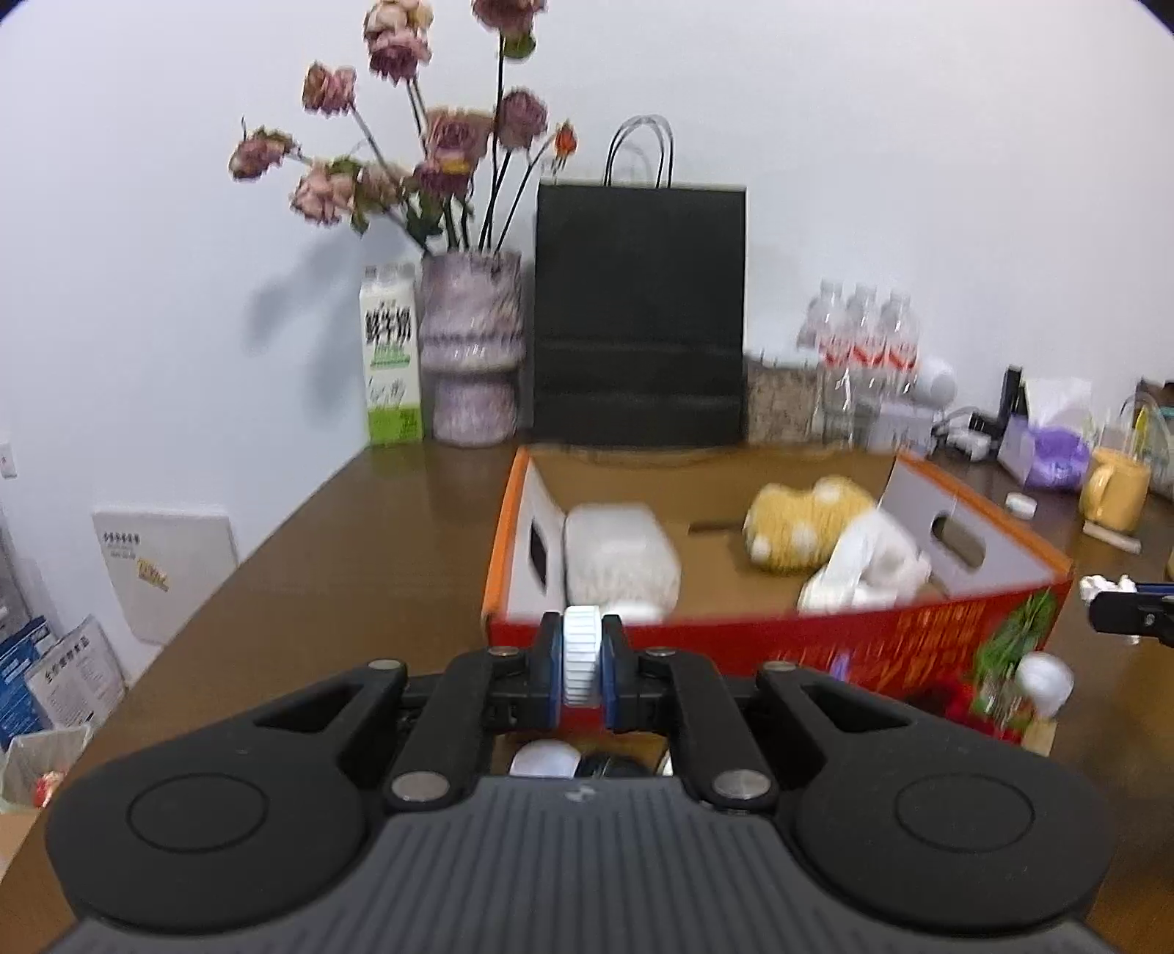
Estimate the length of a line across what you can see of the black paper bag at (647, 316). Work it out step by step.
Physical size ~ 26.0 cm
Edges: (528, 313), (743, 320)
Size in pixels = sqrt((743 - 528)**2 + (320 - 313)**2) = 215 px
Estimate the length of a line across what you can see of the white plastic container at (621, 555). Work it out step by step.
Physical size ~ 6.9 cm
Edges: (565, 563), (679, 563)
Size in pixels = 679 - 565 = 114 px
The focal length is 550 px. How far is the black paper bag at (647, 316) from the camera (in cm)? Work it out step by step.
Distance from the camera = focal length * physical size / size in pixels = 550 * 26.0 / 215 = 66.5 cm
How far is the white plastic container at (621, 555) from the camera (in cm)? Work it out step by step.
Distance from the camera = focal length * physical size / size in pixels = 550 * 6.9 / 114 = 33.3 cm
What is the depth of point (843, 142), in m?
0.630
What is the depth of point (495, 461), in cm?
61.9
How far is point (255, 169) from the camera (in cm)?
47.5
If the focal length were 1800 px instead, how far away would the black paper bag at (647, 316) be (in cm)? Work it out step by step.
Distance from the camera = focal length * physical size / size in pixels = 1800 * 26.0 / 215 = 217.7 cm
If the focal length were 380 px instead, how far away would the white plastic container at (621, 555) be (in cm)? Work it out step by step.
Distance from the camera = focal length * physical size / size in pixels = 380 * 6.9 / 114 = 23.0 cm
